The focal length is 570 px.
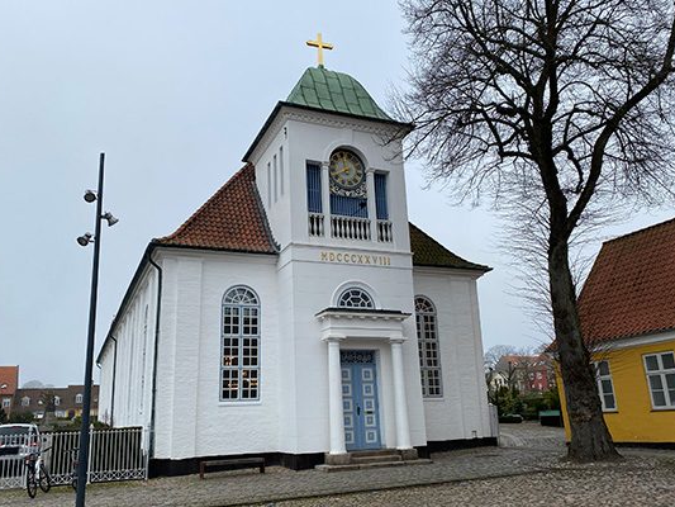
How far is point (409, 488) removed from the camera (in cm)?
1059

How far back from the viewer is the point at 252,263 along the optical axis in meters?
16.5

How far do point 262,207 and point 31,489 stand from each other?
1001 centimetres

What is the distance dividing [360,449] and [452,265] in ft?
24.0

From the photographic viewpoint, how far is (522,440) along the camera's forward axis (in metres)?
21.5

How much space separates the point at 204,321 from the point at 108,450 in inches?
155

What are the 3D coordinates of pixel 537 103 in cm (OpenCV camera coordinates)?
(496, -372, 1425)

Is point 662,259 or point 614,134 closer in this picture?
point 614,134

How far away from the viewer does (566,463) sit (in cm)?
1279

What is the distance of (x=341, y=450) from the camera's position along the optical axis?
1445cm

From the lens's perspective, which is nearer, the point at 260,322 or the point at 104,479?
the point at 104,479

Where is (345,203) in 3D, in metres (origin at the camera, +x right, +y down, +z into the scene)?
(0.23, -1.52, 17.28)

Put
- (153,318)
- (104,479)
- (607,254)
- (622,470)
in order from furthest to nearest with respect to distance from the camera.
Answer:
1. (607,254)
2. (153,318)
3. (104,479)
4. (622,470)

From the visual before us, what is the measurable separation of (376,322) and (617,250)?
1004 centimetres

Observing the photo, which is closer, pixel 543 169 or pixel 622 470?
pixel 622 470

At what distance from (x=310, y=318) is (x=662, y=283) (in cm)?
1059

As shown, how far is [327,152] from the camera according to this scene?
56.1ft

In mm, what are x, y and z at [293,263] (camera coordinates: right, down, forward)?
(-1227, 263, 15702)

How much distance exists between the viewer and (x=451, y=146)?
1498 cm

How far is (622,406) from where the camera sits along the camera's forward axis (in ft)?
57.4

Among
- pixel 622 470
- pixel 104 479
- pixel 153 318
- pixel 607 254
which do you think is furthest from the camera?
pixel 607 254

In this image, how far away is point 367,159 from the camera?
698 inches

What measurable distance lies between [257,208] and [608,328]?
38.2 ft
